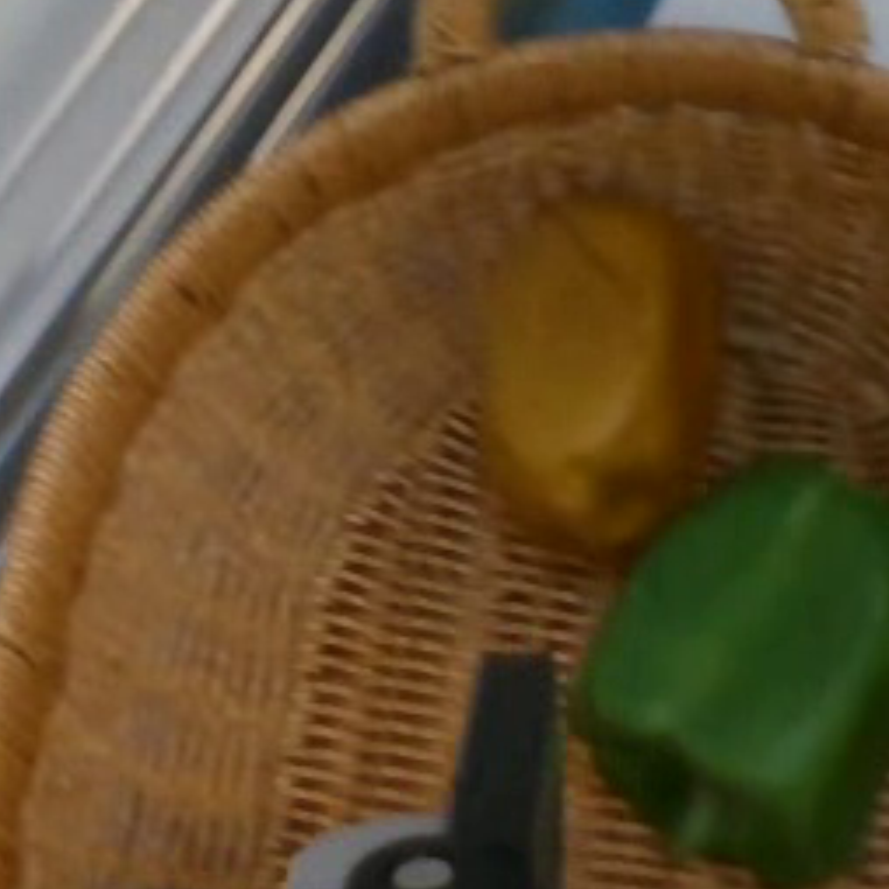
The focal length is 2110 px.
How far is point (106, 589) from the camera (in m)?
0.500
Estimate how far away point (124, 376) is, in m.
0.501
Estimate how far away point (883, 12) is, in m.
0.620
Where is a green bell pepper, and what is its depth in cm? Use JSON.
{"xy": [757, 666], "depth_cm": 43.4}
